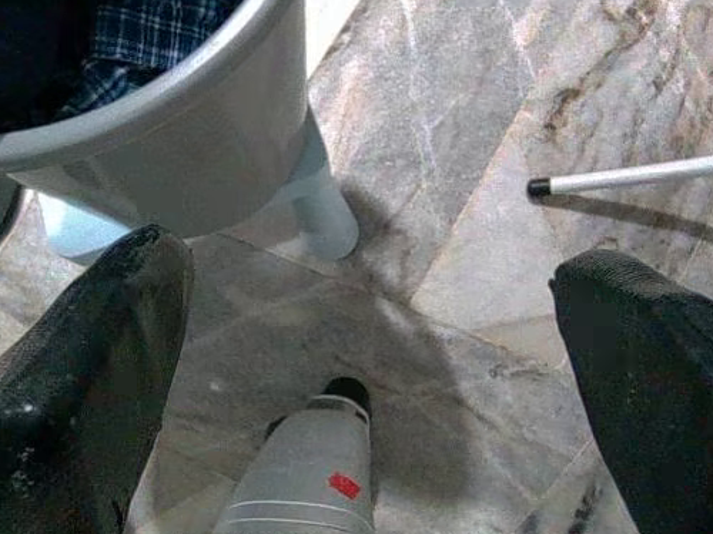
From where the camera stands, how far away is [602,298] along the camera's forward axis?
0.088 meters

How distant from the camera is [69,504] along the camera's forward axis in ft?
0.203

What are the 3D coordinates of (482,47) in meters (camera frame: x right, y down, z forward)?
(0.194, -0.338, 0.888)

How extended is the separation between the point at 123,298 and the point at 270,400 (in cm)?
74.0

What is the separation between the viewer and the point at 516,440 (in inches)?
30.80

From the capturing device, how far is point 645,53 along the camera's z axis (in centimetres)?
89.0

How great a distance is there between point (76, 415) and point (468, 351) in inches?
30.38

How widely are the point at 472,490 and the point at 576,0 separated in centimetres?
74.7

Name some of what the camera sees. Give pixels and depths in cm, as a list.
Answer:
- marble floor [377, 274]: 81.8 cm

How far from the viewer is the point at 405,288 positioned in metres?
0.816

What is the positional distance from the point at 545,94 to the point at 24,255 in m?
0.812

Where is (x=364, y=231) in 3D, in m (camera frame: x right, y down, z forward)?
(0.012, -0.050, 0.830)

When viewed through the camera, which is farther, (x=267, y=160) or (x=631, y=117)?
(x=631, y=117)

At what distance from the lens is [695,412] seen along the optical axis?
69 mm

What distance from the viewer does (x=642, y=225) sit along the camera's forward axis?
840 millimetres

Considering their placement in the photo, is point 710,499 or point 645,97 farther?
point 645,97

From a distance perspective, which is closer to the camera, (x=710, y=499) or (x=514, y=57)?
(x=710, y=499)

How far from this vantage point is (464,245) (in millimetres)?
828
